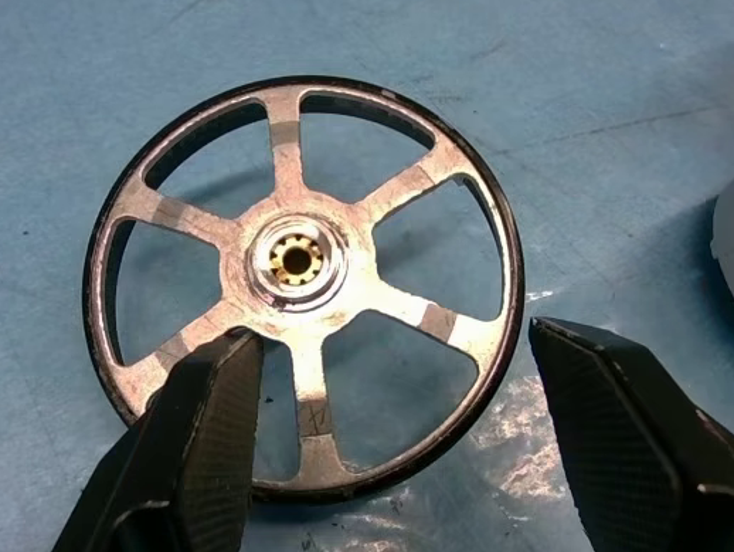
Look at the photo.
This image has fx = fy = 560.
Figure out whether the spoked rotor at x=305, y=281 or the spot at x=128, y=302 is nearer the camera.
The spoked rotor at x=305, y=281.
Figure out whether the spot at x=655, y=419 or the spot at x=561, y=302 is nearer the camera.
The spot at x=655, y=419.
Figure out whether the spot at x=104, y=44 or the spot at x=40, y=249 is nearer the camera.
The spot at x=40, y=249.
